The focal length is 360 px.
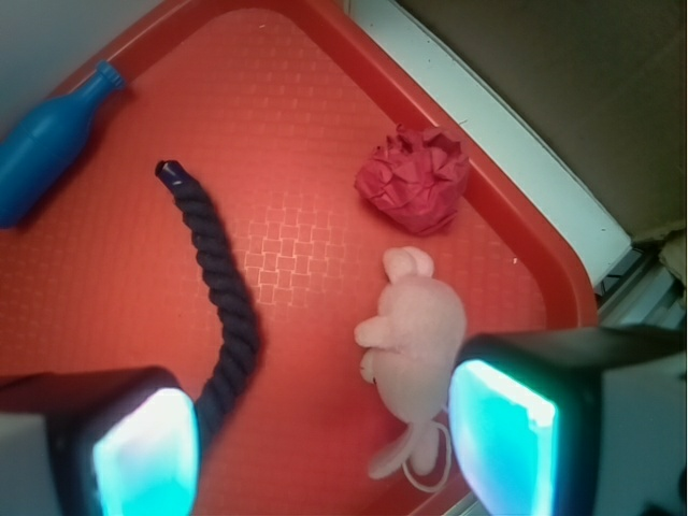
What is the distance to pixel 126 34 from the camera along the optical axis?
0.19 metres

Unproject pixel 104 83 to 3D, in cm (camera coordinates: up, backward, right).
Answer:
(9.7, -18.1, -12.0)

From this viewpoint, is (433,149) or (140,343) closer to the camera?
(433,149)

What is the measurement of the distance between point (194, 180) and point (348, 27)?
11.5 cm

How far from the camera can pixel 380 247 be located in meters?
0.18

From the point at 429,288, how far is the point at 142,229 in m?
0.15

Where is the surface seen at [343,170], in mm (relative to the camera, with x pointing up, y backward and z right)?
(50, -191, 9)

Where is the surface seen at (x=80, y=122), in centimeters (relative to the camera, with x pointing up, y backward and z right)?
(7.6, -18.2, -13.4)

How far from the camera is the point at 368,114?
195 mm

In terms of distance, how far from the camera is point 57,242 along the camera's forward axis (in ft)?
0.63

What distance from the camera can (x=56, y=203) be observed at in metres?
0.20

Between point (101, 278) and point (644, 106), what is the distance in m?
0.27

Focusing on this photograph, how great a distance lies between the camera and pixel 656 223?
168 mm

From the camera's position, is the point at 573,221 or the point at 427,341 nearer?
the point at 427,341

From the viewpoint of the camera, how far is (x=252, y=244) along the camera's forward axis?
18.7cm

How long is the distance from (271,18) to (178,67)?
0.204ft

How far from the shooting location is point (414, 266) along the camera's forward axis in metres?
0.16

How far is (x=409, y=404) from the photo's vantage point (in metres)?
0.15

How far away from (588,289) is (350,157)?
0.14 metres

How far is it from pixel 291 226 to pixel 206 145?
0.220ft

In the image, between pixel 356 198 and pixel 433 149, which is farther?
pixel 356 198
